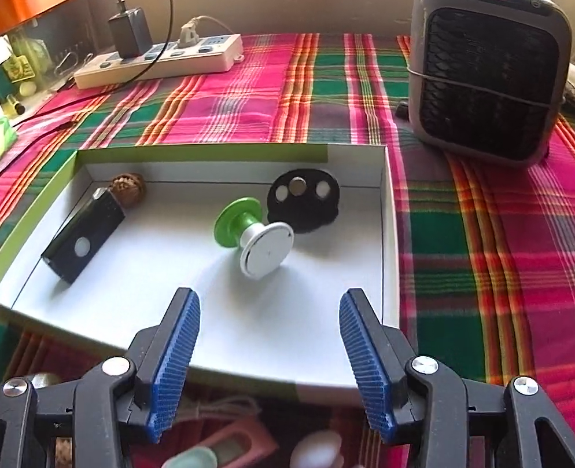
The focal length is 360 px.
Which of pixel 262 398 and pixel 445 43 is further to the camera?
pixel 445 43

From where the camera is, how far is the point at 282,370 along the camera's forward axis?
0.528ft

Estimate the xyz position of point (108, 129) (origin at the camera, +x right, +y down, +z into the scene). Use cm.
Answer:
(-19.1, -11.0, 33.5)

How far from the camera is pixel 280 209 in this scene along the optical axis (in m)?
0.21

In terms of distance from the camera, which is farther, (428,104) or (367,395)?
(428,104)

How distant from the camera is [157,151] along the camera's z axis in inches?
9.36

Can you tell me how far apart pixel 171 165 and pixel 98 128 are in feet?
0.55

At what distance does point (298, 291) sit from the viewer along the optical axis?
0.19 metres

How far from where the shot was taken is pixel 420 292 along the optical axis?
7.18 inches

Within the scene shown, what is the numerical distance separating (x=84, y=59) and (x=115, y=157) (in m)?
0.48

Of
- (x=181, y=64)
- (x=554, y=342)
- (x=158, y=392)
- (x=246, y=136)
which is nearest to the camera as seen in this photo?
(x=158, y=392)

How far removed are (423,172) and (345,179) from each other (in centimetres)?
6.2

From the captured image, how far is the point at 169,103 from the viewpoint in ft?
1.14

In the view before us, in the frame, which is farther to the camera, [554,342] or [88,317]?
[88,317]

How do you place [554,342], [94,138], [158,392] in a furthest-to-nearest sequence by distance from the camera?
[94,138] > [554,342] > [158,392]

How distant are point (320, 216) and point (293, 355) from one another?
3.16 inches

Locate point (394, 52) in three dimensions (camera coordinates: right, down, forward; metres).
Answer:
(0.140, -0.227, 0.398)

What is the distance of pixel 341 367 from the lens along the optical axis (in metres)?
0.16

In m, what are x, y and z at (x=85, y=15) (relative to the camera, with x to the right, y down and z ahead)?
(-0.384, -0.414, 0.506)

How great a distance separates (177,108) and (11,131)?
0.24 m

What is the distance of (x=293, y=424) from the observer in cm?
14.5

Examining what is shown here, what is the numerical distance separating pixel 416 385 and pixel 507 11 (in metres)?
0.21

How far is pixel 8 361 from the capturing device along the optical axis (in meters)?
0.17
